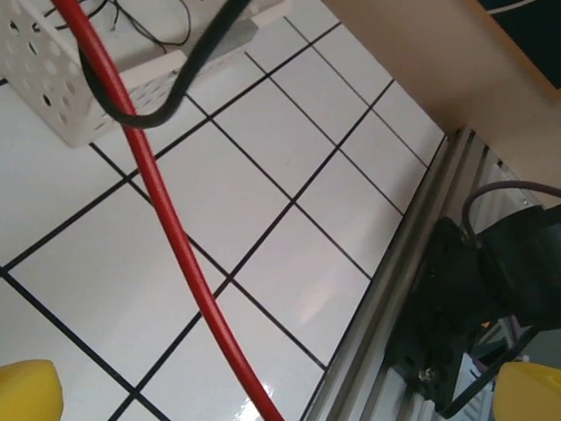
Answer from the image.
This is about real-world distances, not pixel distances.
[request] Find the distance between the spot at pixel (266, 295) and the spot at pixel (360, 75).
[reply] Straight line: 32.9cm.
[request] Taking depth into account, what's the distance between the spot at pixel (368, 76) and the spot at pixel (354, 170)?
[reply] I'd say 16.4cm.
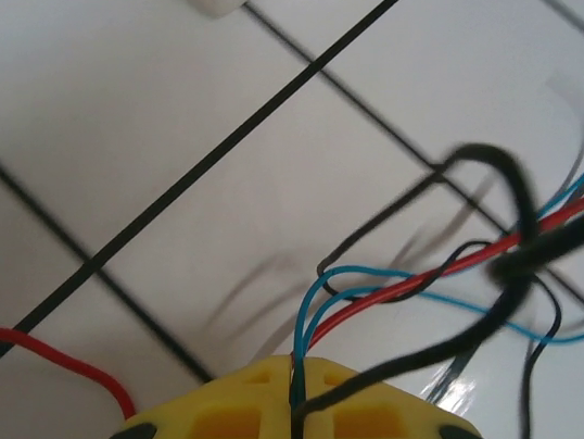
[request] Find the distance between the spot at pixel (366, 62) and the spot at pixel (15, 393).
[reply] Straight line: 15.1cm.
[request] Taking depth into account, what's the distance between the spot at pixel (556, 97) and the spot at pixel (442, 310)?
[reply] I'd say 9.8cm.
